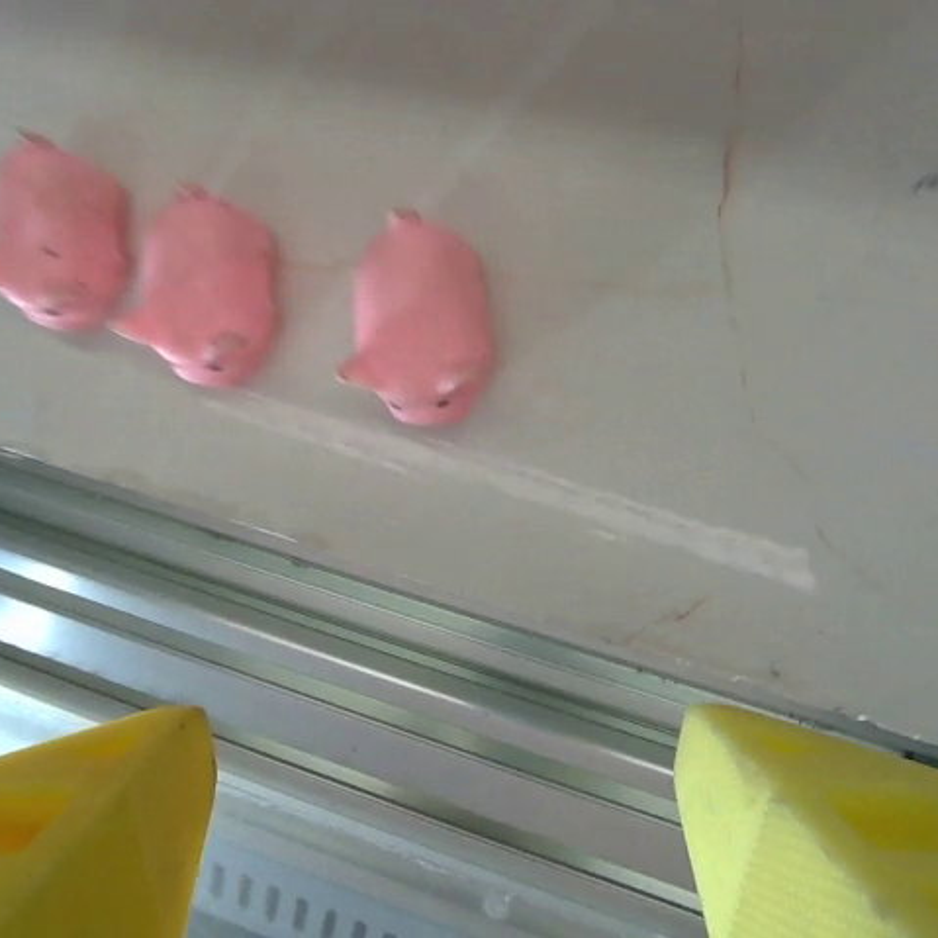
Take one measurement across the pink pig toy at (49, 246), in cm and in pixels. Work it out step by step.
True span ~ 3.9 cm
Endpoints: (18, 304), (94, 167)
Span in pixels = sqrt((94 - 18)**2 + (304 - 167)**2) = 157 px
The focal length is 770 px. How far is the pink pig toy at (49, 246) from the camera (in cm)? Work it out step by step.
Depth = focal length * true span / span in pixels = 770 * 3.9 / 157 = 19.1 cm
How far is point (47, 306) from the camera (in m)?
0.193
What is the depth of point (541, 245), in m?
0.177
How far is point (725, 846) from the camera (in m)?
0.080
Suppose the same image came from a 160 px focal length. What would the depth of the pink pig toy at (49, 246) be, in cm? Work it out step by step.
Depth = focal length * true span / span in pixels = 160 * 3.9 / 157 = 4.0 cm
